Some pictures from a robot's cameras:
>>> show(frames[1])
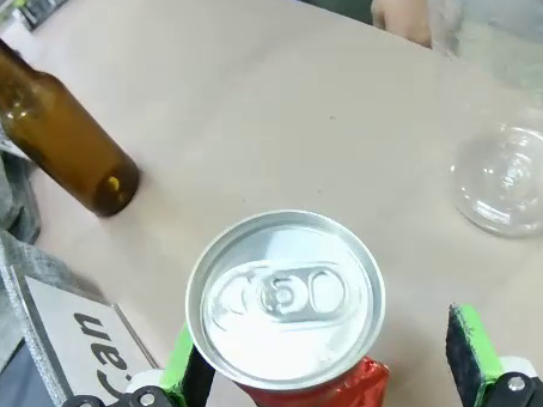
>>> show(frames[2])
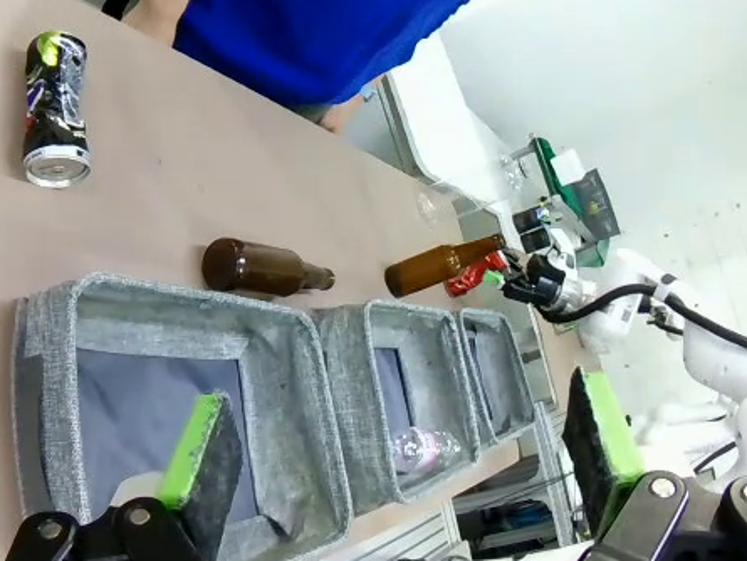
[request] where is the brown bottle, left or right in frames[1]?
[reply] Left
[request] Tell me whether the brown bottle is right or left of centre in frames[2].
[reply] Left
